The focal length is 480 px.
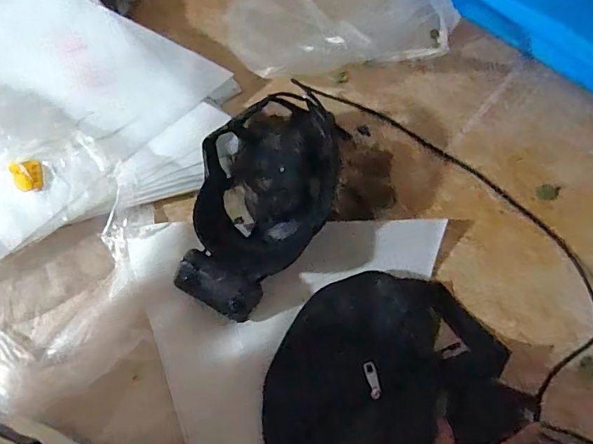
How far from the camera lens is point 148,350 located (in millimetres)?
542

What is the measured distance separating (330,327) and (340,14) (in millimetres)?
518

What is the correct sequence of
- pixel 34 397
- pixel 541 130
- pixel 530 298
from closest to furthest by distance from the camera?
1. pixel 34 397
2. pixel 530 298
3. pixel 541 130

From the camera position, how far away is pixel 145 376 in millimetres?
535

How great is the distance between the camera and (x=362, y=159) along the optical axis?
59.9cm

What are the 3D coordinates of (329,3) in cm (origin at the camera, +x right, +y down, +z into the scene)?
(5.5, -37.5, 81.5)

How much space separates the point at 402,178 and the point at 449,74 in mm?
222

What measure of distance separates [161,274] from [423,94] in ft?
1.584

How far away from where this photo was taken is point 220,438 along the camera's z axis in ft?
1.757

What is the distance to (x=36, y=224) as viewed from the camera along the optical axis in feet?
1.861

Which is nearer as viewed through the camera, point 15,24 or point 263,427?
point 263,427

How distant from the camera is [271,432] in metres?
0.546

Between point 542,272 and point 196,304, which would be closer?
point 196,304

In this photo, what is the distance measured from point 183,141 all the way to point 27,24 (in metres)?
0.281

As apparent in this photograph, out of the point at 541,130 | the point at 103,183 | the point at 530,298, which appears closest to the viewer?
the point at 103,183

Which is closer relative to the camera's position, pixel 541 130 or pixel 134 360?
pixel 134 360

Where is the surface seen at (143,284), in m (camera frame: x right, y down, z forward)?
(-0.186, 0.075, 0.569)

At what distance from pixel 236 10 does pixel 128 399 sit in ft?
1.965

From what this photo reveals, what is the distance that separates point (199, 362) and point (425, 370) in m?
0.261

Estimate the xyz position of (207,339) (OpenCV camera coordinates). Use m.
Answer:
(-0.106, 0.137, 0.561)

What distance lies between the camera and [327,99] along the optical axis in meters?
0.713

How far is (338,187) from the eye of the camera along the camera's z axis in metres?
0.611

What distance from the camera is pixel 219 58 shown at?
72.9cm
